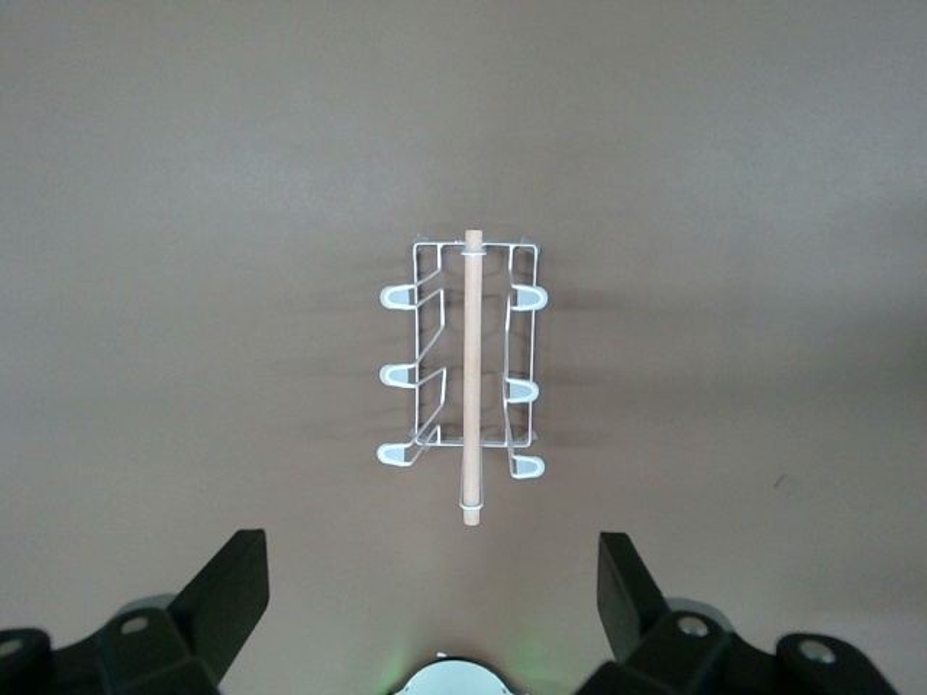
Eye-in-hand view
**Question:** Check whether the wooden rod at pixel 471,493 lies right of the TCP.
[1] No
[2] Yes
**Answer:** [2]

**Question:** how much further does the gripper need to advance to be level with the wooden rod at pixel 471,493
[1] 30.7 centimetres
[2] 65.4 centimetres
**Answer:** [1]

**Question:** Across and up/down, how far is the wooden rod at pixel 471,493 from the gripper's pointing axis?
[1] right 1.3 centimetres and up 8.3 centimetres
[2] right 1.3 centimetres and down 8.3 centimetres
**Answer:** [2]

